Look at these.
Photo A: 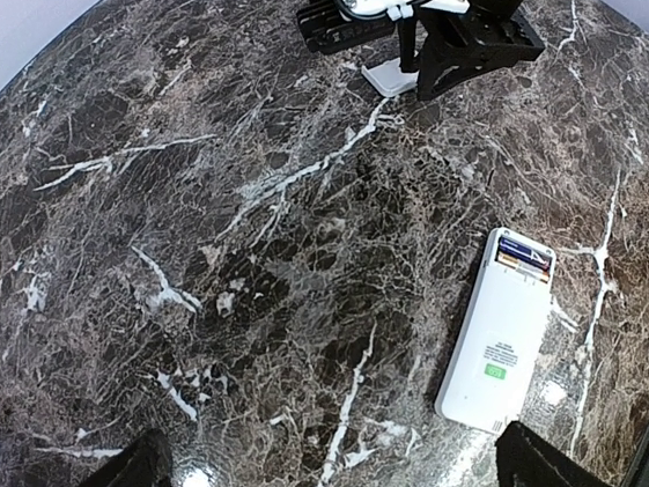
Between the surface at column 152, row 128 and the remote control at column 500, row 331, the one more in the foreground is the remote control at column 500, row 331.
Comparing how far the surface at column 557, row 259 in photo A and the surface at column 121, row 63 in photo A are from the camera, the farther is the surface at column 121, row 63 in photo A.
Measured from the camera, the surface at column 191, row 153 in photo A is 0.291 metres away.
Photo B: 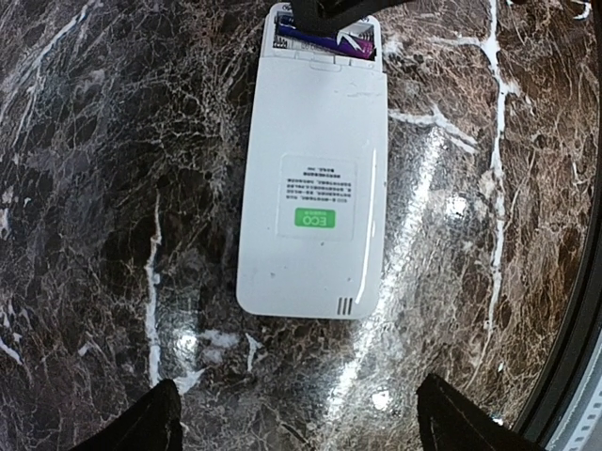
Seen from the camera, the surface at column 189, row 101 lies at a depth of 0.133 metres.
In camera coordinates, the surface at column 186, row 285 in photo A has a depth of 0.256 metres.
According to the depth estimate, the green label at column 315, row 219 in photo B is 0.119 metres from the camera.
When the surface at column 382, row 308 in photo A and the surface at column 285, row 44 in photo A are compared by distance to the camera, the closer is the surface at column 382, row 308 in photo A.
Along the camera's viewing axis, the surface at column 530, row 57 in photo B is 0.147 metres out.
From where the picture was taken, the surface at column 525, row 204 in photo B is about 0.146 metres away.
